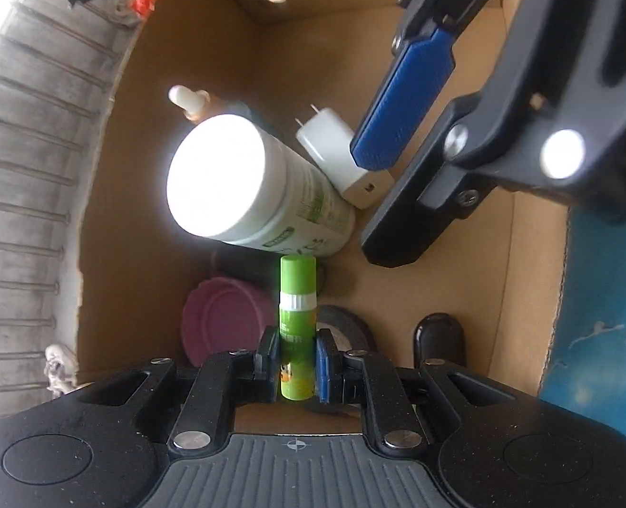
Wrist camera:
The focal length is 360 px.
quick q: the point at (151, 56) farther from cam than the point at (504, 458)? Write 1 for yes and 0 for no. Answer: 1
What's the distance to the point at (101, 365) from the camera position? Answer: 7.1 inches
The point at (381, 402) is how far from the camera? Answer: 2.9 inches
